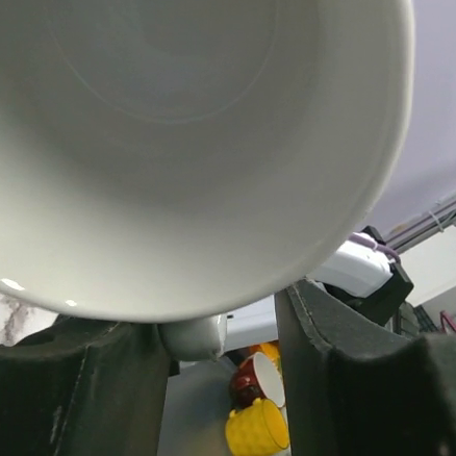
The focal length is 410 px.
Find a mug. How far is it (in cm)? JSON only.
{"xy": [257, 379], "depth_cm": 75.7}
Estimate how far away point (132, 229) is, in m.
0.11
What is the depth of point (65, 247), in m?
0.09
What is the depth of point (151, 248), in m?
0.10
